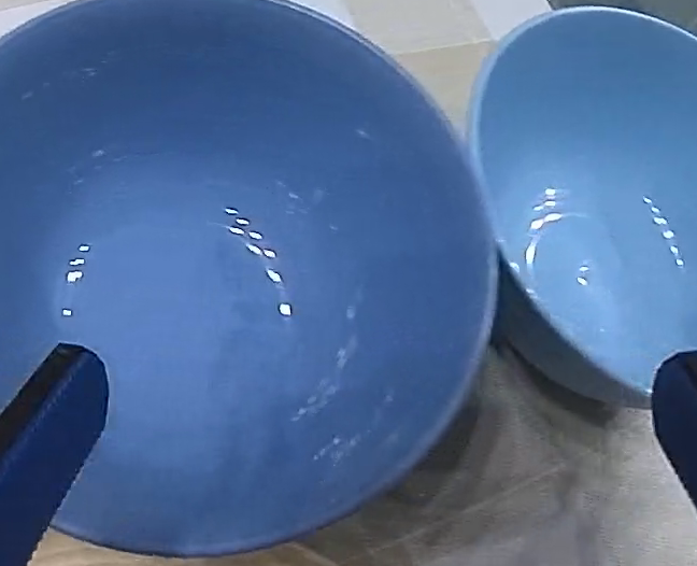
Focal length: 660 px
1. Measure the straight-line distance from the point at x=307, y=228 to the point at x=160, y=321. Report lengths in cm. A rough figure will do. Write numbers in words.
seven centimetres
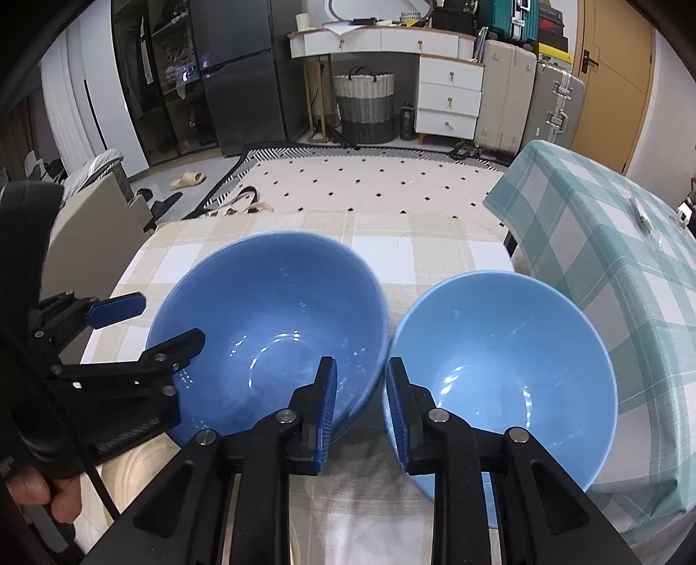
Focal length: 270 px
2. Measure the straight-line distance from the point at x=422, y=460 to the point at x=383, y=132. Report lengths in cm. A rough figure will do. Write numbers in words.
one hundred eighty centimetres
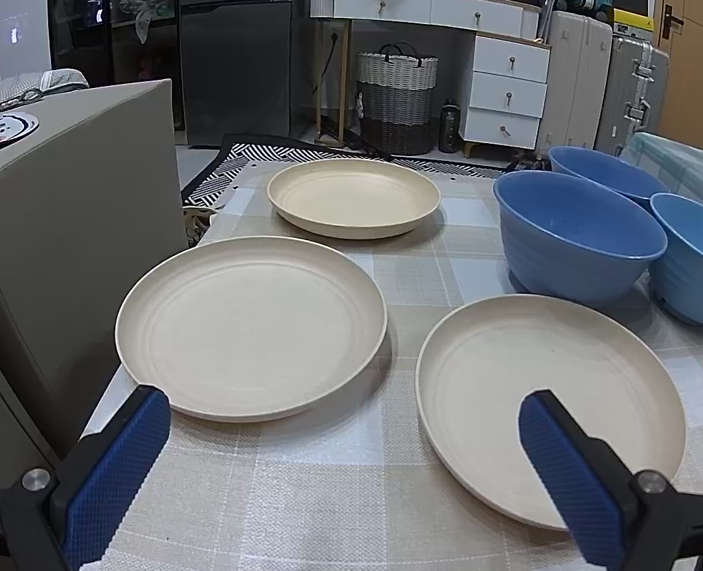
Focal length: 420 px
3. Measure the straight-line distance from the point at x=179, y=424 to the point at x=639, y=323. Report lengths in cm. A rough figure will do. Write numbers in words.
forty-seven centimetres
